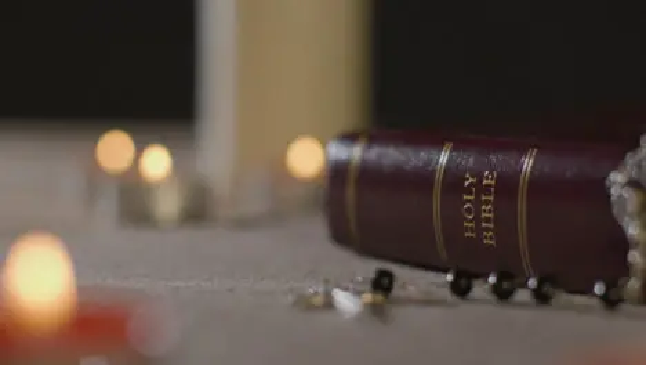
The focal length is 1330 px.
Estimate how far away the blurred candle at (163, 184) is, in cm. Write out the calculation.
Opposite edges: (150, 144), (172, 225)
Real span ~ 3.3 cm
Span in the image = sqrt((172 - 150)**2 + (225 - 144)**2) = 84 px
Depth = focal length * real span / span in the image = 1330 * 3.3 / 84 = 52.2 cm
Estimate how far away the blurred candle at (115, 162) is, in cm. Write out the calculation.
Opposite edges: (102, 134), (94, 203)
Real span ~ 2.8 cm
Span in the image = sqrt((102 - 94)**2 + (203 - 134)**2) = 69 px
Depth = focal length * real span / span in the image = 1330 * 2.8 / 69 = 54.0 cm
